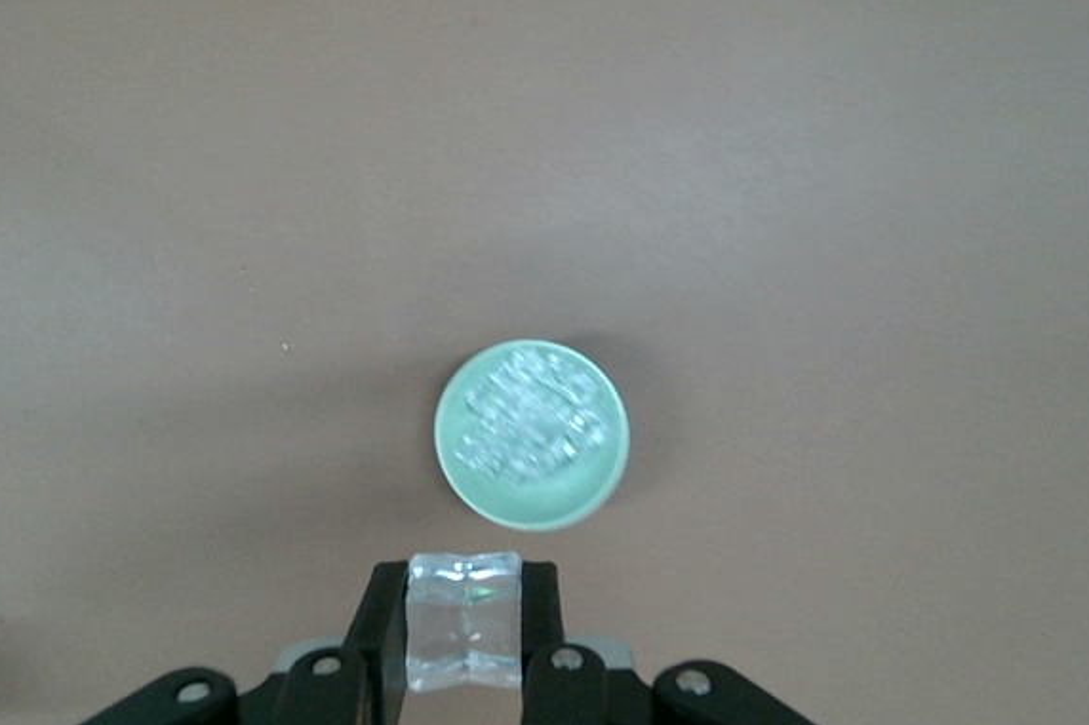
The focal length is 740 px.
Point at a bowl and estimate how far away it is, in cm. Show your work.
Pixel: (455, 444)
Endpoints: (435, 434), (629, 434)
Span in the image = 629 - 435 = 194 px
Actual span ≈ 13.6 cm
Distance from the camera = focal length * actual span / span in the image = 740 * 13.6 / 194 = 51.9 cm
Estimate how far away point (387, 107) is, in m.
0.55
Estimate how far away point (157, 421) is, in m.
0.59
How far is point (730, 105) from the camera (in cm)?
53.4
